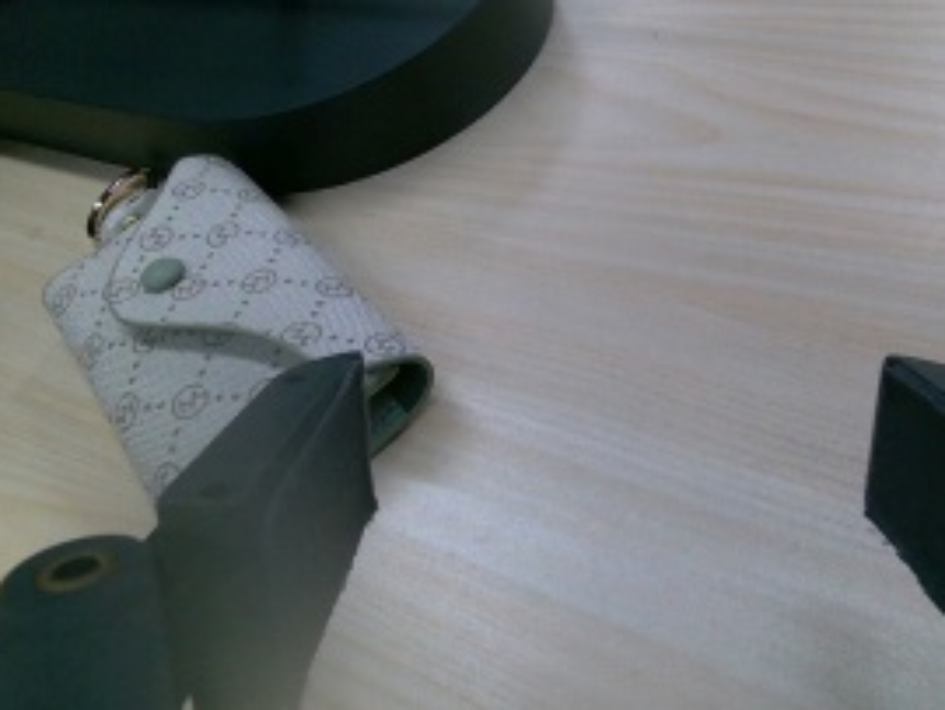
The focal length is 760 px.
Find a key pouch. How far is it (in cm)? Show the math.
Pixel: (204, 299)
Edge pixels: (128, 445), (321, 257)
Apparent size = sqrt((321 - 128)^2 + (445 - 257)^2) = 269 px
Physical size: about 6.0 cm
Depth = focal length * physical size / apparent size = 760 * 6.0 / 269 = 17.0 cm
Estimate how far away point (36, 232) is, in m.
0.25
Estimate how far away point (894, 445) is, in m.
0.09
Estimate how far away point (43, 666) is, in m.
0.05
